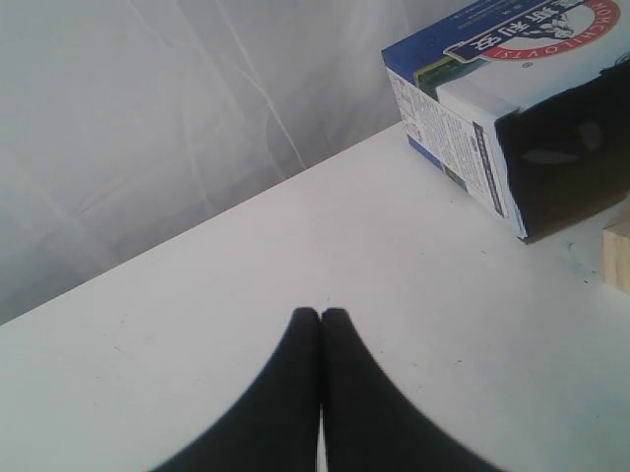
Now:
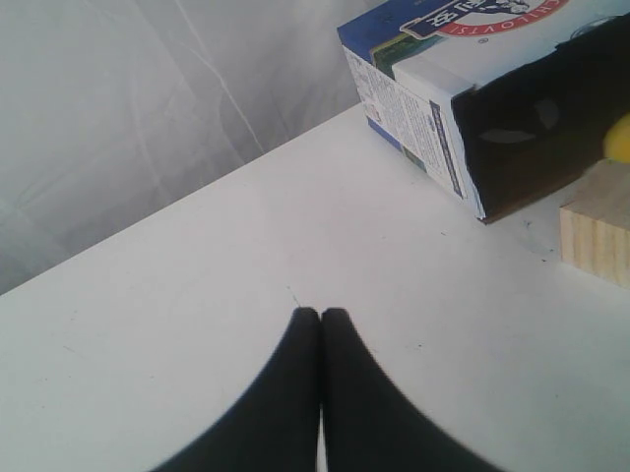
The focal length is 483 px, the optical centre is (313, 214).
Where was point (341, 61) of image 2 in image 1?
[384, 82]
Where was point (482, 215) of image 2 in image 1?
[524, 235]
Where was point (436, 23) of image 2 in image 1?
[480, 47]
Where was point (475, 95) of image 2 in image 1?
[519, 118]
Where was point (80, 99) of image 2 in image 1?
[136, 116]
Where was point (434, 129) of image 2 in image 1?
[477, 149]
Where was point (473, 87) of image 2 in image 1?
[517, 109]
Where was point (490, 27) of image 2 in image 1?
[534, 51]
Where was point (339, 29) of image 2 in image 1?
[383, 51]
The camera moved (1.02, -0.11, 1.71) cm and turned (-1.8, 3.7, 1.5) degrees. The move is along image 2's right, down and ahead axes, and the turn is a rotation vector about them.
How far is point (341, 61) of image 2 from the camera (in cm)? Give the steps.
In image 1: (384, 82)
Lens distortion: small
Without the rotation = (384, 82) rotated by (1.8, -3.7, -1.5) degrees = (349, 65)
Parallax in x = 349 − 341 = 8 px, too small to triangulate
Estimated depth ≈ 68.2 cm
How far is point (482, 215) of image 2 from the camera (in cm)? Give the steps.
In image 1: (524, 235)
Lens distortion: small
Without the rotation = (524, 235) rotated by (1.8, -3.7, -1.5) degrees = (488, 214)
Parallax in x = 488 − 482 = 6 px, too small to triangulate
Estimated depth ≈ 41.8 cm
